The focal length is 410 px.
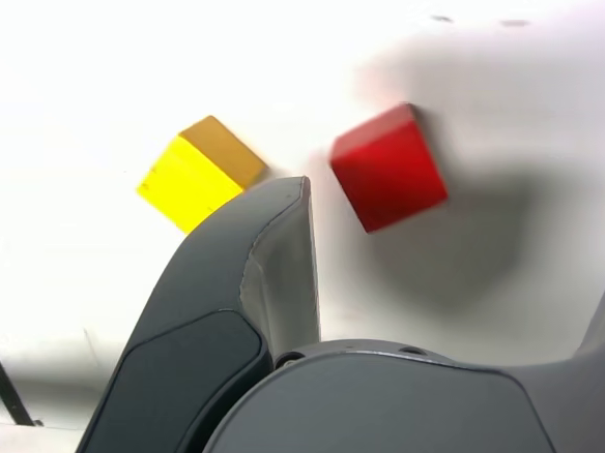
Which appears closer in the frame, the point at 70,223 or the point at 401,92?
the point at 401,92

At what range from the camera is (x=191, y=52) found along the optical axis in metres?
0.200

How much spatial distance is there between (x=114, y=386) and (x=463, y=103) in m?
0.187

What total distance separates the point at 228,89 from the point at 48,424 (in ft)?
1.150

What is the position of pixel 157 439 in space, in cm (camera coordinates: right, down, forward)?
(-2.0, 3.0, 5.8)

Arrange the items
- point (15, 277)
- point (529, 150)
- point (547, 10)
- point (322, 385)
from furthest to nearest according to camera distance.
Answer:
1. point (15, 277)
2. point (529, 150)
3. point (547, 10)
4. point (322, 385)

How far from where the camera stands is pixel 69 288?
28.5cm

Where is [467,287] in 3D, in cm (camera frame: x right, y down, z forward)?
(9.7, 3.6, 23.8)

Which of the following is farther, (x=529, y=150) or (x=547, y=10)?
(x=529, y=150)

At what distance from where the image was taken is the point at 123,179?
239 millimetres

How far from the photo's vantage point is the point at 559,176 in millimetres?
201

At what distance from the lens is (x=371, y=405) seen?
0.179ft

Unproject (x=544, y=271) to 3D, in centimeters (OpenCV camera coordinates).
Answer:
(13.7, 2.5, 22.6)

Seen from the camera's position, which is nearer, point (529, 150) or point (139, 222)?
point (529, 150)

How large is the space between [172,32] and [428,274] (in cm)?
19.0

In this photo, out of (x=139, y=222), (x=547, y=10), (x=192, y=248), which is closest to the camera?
(x=192, y=248)

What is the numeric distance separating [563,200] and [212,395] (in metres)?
0.211

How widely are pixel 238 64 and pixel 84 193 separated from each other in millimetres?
128

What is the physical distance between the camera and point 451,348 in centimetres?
25.9

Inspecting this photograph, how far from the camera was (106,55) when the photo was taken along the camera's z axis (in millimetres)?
207

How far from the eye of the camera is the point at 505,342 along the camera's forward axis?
0.826 feet

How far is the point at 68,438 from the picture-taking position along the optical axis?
370 millimetres

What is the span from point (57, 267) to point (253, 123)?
178mm
